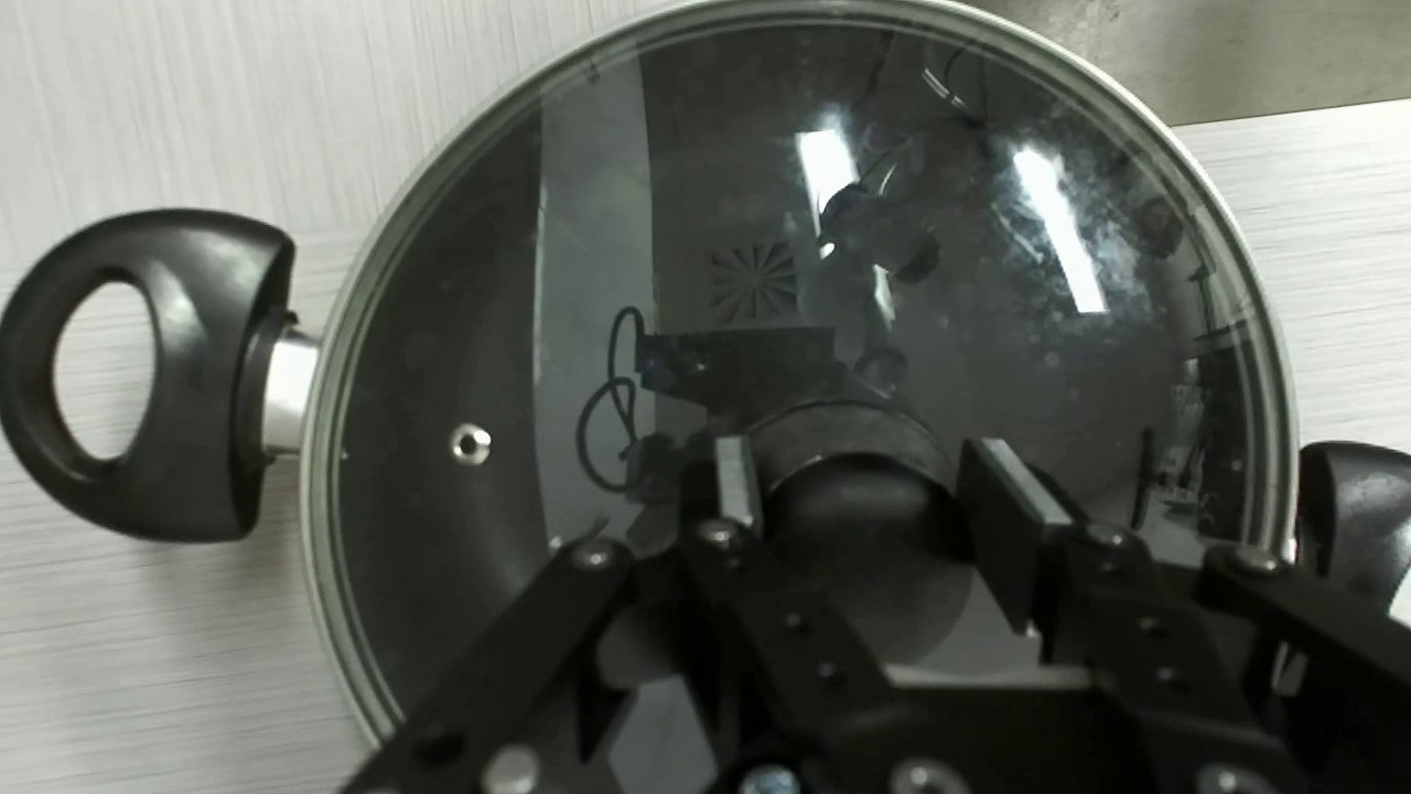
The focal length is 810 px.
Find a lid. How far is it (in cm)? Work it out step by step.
Location: (806, 202)
Edges: (317, 417), (1230, 222)
Span in pixels = √((1230 - 317)² + (417 - 222)²) = 934 px
True span ≈ 22.4 cm
Distance = focal length × true span / span in pixels = 810 × 22.4 / 934 = 19.4 cm
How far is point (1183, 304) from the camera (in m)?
0.202
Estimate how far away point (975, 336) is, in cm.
19.7
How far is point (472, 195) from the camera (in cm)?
19.6
